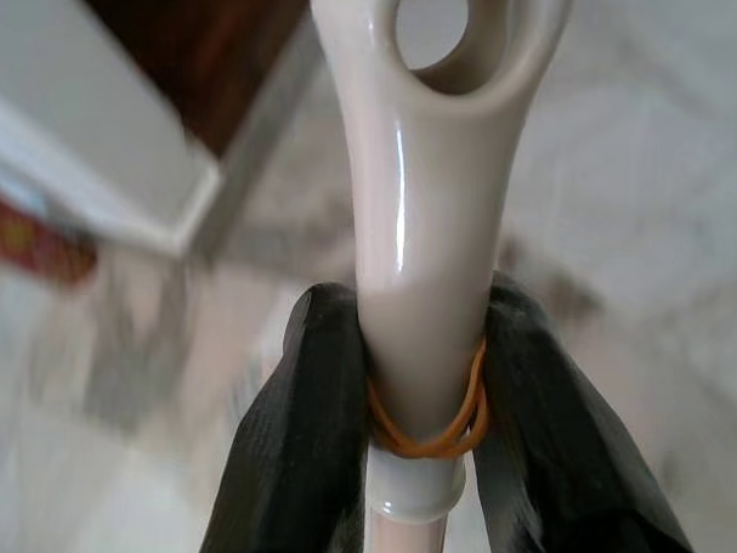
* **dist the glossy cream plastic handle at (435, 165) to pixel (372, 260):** 18 millimetres.
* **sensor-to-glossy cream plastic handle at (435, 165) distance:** 61 millimetres.
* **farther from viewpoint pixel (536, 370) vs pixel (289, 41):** Pixel (289, 41).
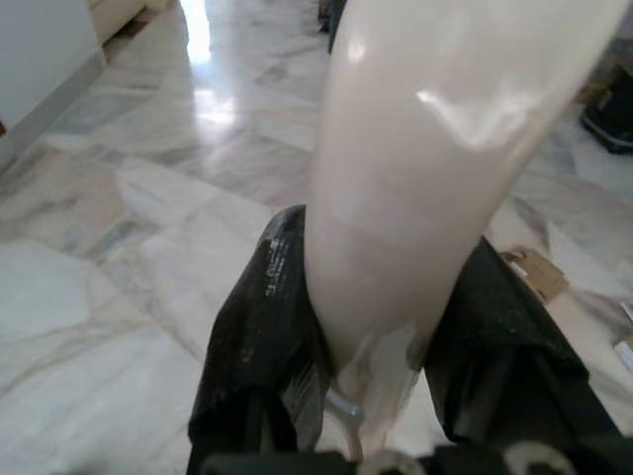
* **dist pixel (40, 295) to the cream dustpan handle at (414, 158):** 1067 millimetres.
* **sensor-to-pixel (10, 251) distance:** 970 millimetres.
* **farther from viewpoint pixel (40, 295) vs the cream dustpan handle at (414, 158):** Pixel (40, 295).
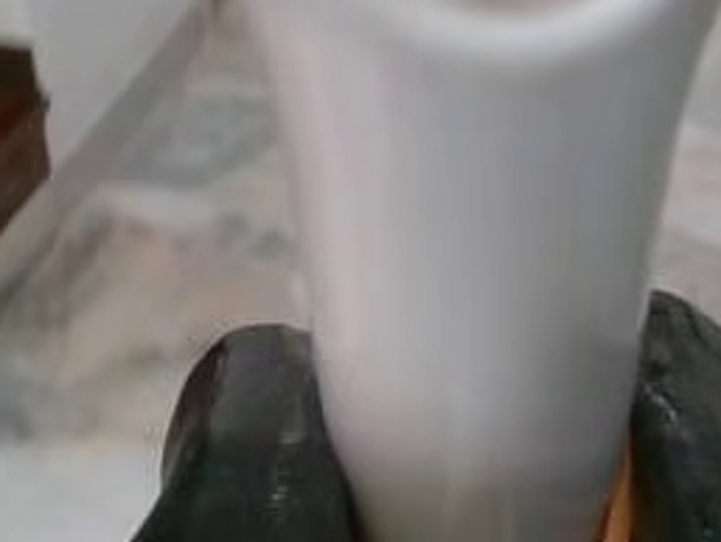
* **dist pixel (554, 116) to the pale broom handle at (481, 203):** 6 millimetres.
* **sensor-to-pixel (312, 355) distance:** 77 millimetres.
